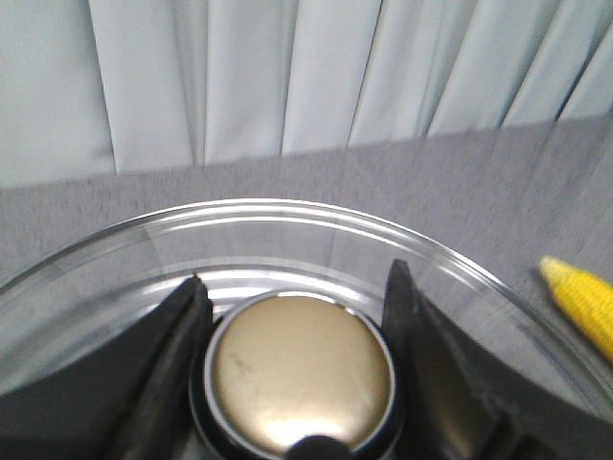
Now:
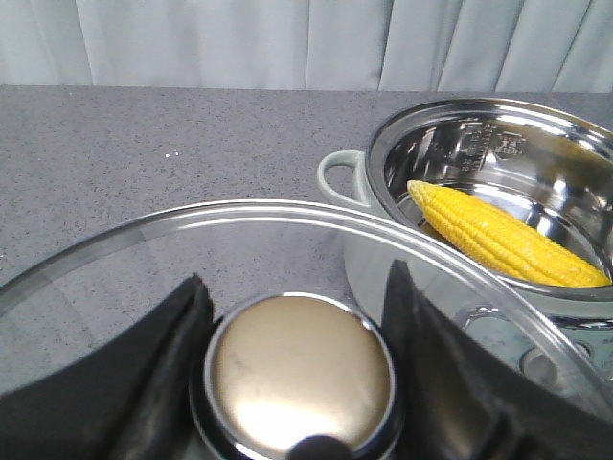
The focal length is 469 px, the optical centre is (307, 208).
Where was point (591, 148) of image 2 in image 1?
hidden
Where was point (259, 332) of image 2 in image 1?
moved
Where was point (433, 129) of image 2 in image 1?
hidden
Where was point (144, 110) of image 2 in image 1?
out of view
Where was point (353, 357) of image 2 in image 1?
moved
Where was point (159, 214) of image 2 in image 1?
moved
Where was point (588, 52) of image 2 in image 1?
[380, 101]
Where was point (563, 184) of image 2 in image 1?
hidden
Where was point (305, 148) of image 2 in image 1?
out of view
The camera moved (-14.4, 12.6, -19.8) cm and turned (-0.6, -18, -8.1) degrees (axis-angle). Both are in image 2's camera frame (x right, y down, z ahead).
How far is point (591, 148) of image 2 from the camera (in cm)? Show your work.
In image 1: hidden, so can't triangulate
Depth by eye ≈ 40.8 cm
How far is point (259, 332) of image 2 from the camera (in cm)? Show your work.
In image 1: it moved, so can't triangulate
Depth by eye ≈ 10.0 cm
